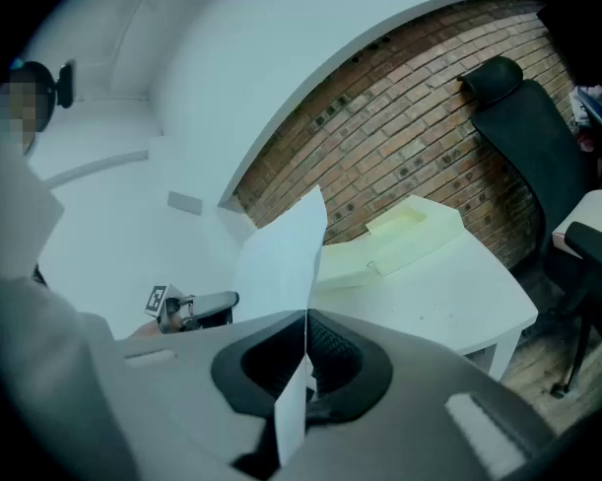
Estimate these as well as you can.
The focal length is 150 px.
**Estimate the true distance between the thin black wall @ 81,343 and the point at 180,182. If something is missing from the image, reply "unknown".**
unknown

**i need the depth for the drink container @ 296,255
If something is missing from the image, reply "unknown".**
unknown

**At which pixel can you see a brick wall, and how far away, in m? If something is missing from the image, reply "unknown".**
404,135, 0.447m

